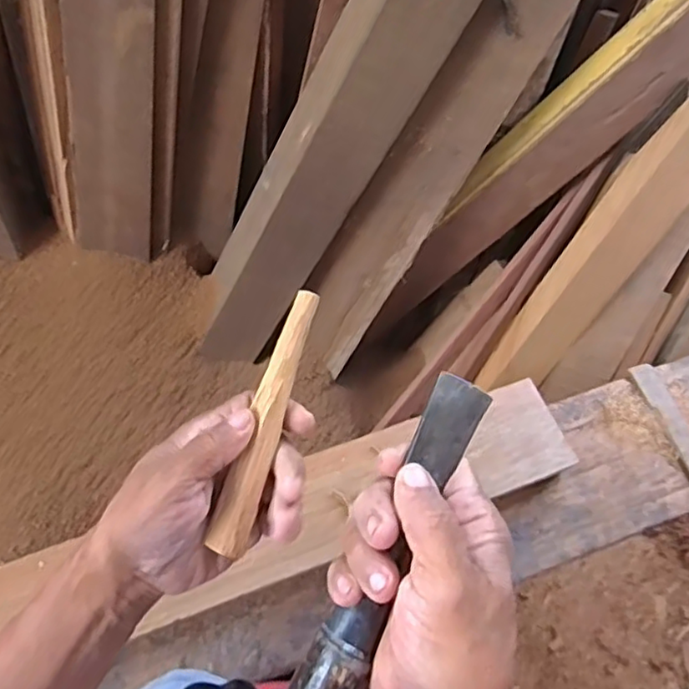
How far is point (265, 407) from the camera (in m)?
0.376
